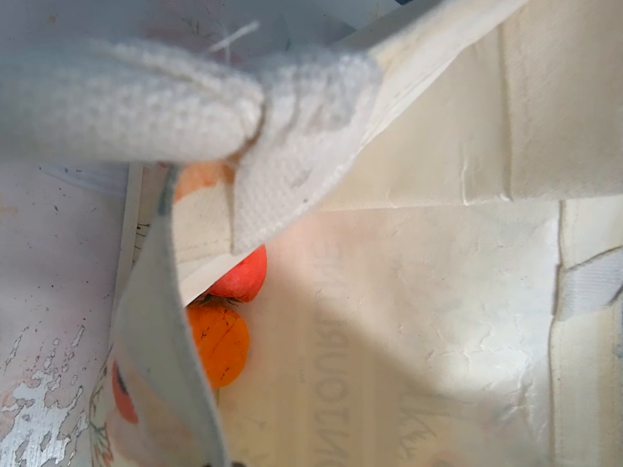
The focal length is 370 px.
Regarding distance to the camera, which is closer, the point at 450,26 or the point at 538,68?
the point at 450,26

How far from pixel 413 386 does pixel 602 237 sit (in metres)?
0.13

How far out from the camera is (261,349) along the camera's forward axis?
10.87 inches

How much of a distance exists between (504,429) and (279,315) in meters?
0.16

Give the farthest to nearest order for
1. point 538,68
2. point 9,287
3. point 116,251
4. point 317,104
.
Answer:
1. point 116,251
2. point 9,287
3. point 538,68
4. point 317,104

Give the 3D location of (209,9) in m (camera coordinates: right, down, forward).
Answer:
(-0.099, -0.198, 0.350)

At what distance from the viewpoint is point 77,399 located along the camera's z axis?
253mm

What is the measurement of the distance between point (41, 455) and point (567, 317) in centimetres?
35.3

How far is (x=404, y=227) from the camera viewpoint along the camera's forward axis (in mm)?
241

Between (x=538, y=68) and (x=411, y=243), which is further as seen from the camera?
(x=411, y=243)

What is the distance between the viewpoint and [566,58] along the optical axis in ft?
0.46

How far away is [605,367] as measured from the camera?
9.11 inches

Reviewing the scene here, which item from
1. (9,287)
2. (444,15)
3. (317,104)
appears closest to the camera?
(317,104)

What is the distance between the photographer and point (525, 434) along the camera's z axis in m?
0.26

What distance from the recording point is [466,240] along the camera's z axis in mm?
225

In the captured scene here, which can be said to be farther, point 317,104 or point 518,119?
point 518,119

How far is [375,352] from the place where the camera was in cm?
27.7

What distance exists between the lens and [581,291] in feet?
0.72

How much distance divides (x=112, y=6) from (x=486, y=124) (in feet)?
0.97

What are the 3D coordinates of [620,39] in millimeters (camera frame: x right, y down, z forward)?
(84, -51, 134)

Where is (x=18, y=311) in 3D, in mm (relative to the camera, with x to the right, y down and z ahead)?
(-216, 54, 230)

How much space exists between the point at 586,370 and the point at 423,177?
0.450 feet
